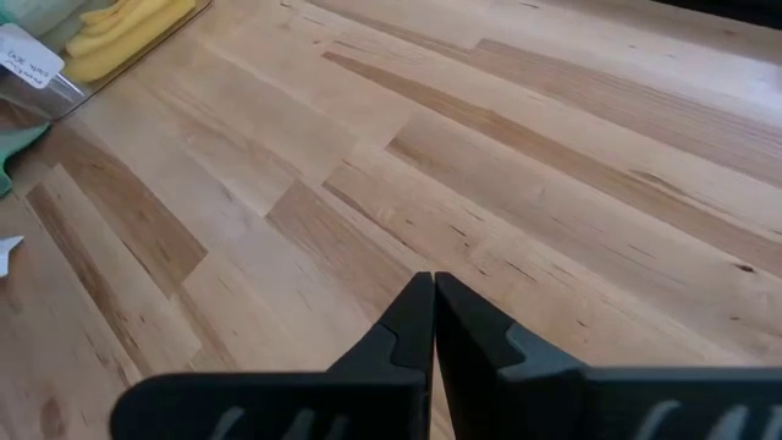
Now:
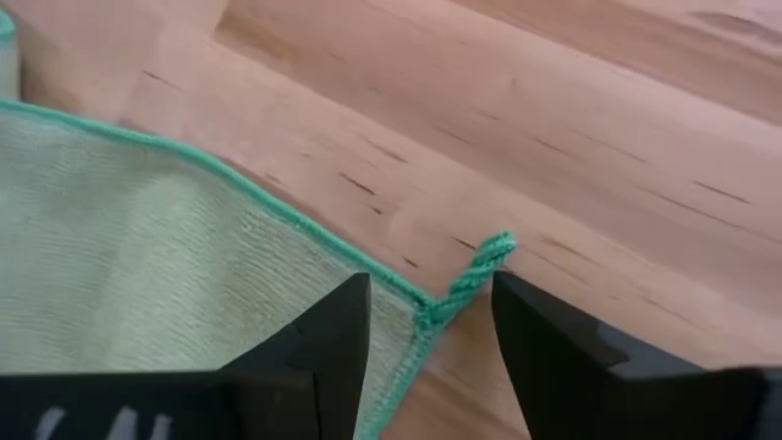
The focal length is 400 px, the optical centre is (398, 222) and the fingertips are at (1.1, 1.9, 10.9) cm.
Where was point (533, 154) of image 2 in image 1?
[550, 225]
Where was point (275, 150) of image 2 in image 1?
[413, 209]
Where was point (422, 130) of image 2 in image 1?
[494, 207]
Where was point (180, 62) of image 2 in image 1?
[365, 159]
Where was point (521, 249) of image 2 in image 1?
[541, 270]
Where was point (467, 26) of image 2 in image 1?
[522, 161]
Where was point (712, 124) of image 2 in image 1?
[637, 219]
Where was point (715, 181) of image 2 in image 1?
[637, 245]
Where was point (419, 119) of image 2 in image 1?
[494, 202]
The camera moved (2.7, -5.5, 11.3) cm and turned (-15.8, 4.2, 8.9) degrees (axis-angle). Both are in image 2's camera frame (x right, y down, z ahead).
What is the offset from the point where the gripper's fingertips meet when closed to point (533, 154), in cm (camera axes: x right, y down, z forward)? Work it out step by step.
Match in image 1: (550, 225)
Lens distortion: small
Corrected for the turn = (550, 225) rotated by (15.8, -4.2, -8.9) degrees = (513, 92)
Disparity in y = 92 - 154 = -62 px
Pixels from centre = 92 - 222 = -130 px
Depth = (focal length * move down - pixels from centre * move ahead) / disparity = (400 * (-5.5) - (-130) * 11.3) / (-62) = (-2200 - (-1469)) / (-62) = -731 / (-62) = 11.8 cm
Right of the camera = (x - centre x) * depth / focal length = (533 - 398) * 11.8 / 400 = 4.0 cm
Down from the camera = (y - centre y) * depth / focal length = (154 - 222) * 11.8 / 400 = -2.0 cm
Offset = (right, down, depth) - fingertips = (4.0, -2.0, 11.8) - (1.1, 1.9, 10.9) = (2.9, -3.9, 0.9) cm
Would the fingertips close on that exact spot? no
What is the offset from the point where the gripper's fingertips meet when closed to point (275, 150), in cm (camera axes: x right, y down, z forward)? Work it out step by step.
Match in image 1: (413, 209)
Lens distortion: small
Corrected for the turn = (413, 209) rotated by (15.8, -4.2, -8.9) degrees = (372, 95)
Disparity in x = 372 - 275 = 97 px
Pixels from centre = 372 - 398 = -26 px
Depth = (focal length * move right - pixels from centre * move ahead) / disparity = (400 * 2.7 - (-26) * 11.3) / 97 = (1080 - (-293.8)) / 97 = 1373.8 / 97 = 14.2 cm
Right of the camera = (x - centre x) * depth / focal length = (275 - 398) * 14.2 / 400 = -4.4 cm
Down from the camera = (y - centre y) * depth / focal length = (150 - 222) * 14.2 / 400 = -2.6 cm
Offset = (right, down, depth) - fingertips = (-4.4, -2.6, 14.2) - (1.1, 1.9, 10.9) = (-5.5, -4.5, 3.3) cm
Would the fingertips close on that exact spot? no
